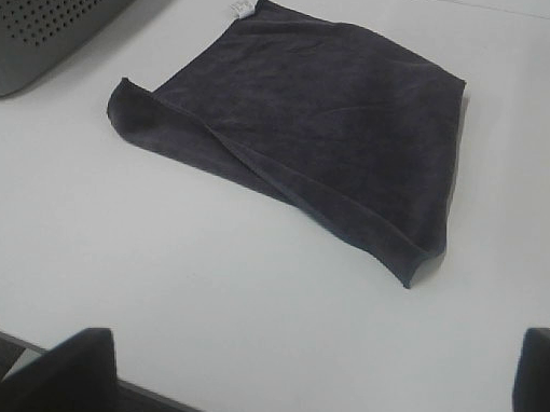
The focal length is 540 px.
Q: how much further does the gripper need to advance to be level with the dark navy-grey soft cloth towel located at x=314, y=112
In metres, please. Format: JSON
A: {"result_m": 0.436}
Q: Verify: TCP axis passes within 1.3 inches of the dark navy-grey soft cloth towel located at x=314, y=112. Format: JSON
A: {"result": true}
